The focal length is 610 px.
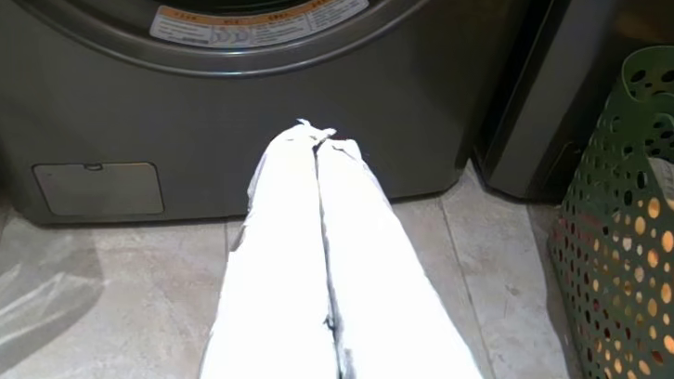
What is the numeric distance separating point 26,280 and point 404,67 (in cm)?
57.6

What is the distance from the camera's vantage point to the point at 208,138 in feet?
2.44

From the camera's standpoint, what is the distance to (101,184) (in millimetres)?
772

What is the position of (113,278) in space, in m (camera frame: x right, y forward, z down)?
(-0.311, 0.807, 0.123)

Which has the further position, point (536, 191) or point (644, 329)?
point (536, 191)

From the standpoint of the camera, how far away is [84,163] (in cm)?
74.1

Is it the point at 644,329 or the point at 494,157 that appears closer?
the point at 644,329

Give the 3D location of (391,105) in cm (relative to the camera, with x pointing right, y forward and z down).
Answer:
(6.4, 77.1, -10.6)

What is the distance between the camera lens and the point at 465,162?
3.022 ft

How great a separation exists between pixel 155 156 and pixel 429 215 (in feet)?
1.39

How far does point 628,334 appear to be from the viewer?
0.68m

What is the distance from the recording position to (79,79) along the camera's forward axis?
64.0 centimetres

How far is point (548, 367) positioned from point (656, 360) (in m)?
0.19

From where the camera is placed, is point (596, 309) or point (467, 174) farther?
point (467, 174)

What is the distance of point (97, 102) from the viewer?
667 millimetres

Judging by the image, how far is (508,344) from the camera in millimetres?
820

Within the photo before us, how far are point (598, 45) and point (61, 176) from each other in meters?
0.68

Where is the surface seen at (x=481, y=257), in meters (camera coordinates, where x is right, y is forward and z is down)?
(0.202, 0.901, 0.097)

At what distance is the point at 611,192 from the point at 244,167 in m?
0.43

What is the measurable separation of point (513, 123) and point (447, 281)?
23.7 cm

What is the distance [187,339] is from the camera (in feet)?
2.51
